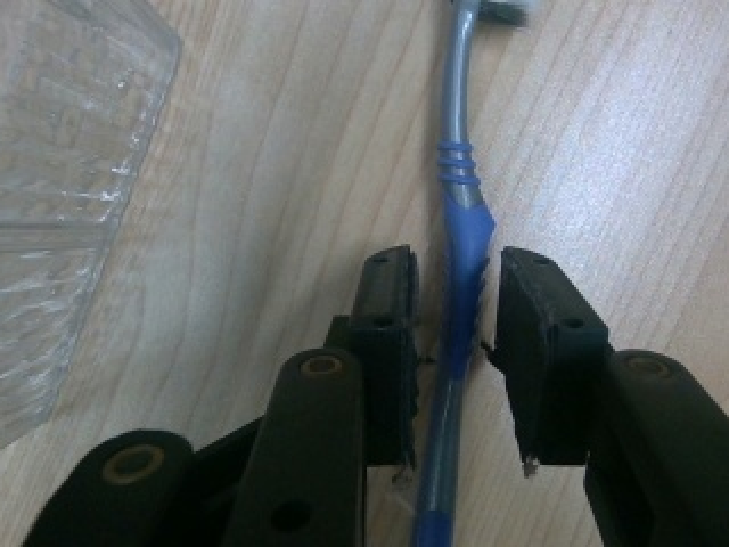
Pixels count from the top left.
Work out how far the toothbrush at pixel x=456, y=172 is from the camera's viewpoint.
105 millimetres
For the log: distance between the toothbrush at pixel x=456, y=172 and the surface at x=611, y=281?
46 millimetres
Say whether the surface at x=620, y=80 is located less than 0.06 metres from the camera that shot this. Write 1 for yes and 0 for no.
0
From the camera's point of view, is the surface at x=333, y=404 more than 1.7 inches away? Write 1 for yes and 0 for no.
1
